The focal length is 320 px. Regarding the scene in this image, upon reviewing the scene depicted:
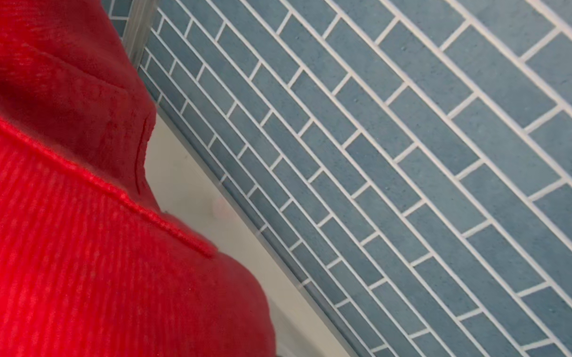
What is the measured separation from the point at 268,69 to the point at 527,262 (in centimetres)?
43.4

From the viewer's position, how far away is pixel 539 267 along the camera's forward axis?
17.37 inches

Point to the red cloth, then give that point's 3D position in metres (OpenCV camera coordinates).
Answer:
(1, 264), at (-0.046, 0.013, 0.045)

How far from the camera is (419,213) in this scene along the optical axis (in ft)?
1.622

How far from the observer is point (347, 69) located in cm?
49.1

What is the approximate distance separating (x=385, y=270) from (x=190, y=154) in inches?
15.90

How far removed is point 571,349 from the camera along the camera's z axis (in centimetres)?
44.3

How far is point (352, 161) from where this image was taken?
1.718ft

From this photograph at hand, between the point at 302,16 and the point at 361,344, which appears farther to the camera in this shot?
the point at 361,344

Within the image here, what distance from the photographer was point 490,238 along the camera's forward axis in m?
0.458

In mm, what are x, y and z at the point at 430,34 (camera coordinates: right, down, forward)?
(174, -167, 435)

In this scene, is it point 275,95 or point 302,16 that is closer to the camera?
point 302,16

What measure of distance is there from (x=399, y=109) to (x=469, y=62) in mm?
90

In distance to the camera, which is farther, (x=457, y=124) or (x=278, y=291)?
(x=278, y=291)

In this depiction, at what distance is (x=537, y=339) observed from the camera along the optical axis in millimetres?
458

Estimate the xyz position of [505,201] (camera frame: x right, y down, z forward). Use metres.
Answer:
(0.266, 0.027, 0.442)

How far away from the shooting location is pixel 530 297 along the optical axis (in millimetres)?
452

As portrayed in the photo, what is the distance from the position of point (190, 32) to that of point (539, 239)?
600 mm
